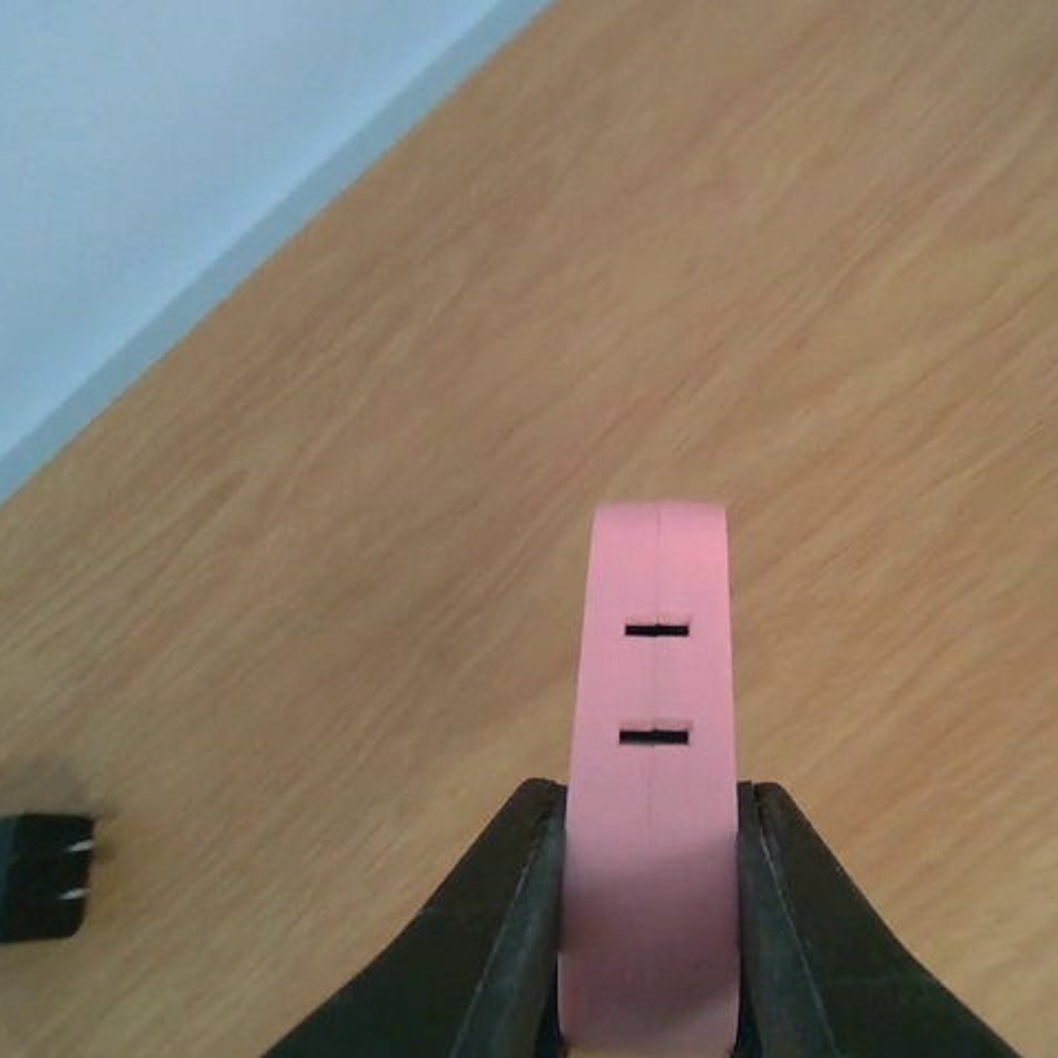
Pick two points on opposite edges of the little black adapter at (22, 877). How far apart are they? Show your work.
Actual span: about 3.4 cm
Edge pixels: (22, 816), (22, 942)
Apparent span = 942 - 816 = 126 px
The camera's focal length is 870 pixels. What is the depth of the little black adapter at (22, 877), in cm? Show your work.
Depth = focal length * actual span / apparent span = 870 * 3.4 / 126 = 23.5 cm
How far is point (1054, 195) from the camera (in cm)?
23.9
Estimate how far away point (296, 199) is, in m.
0.337
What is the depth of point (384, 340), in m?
0.290
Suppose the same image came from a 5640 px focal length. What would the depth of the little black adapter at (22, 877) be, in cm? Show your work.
Depth = focal length * actual span / apparent span = 5640 * 3.4 / 126 = 152.2 cm
